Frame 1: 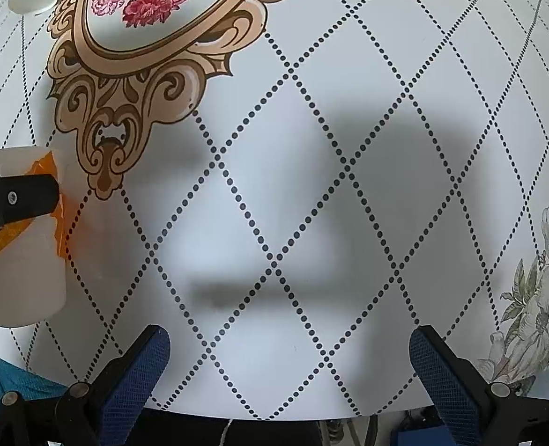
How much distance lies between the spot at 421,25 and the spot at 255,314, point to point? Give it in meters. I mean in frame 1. 0.208 meters
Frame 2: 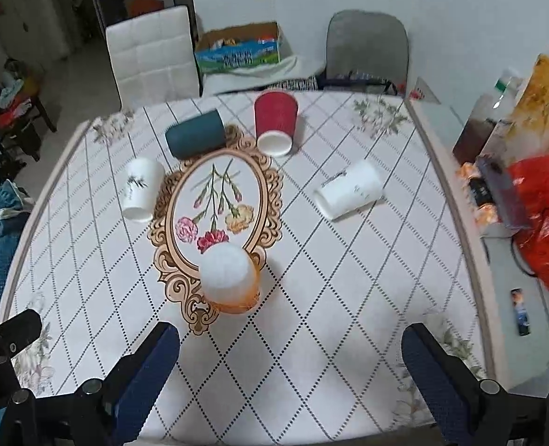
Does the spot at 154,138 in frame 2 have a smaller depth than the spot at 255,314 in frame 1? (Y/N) N
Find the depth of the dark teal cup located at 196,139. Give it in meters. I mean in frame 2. 0.487 meters
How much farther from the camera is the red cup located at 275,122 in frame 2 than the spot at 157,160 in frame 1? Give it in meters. 0.331 meters
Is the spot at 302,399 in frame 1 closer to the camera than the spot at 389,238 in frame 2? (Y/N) Y
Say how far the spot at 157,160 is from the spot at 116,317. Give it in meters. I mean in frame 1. 0.097 meters
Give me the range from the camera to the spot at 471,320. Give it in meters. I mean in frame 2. 0.335 meters
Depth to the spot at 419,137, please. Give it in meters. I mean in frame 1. 0.142 meters
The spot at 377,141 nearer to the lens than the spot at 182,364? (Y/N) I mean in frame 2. N
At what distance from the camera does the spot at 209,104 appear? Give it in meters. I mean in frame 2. 0.618 meters
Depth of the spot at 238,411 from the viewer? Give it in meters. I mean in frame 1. 0.152 meters
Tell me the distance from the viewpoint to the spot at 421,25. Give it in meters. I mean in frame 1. 0.137 meters
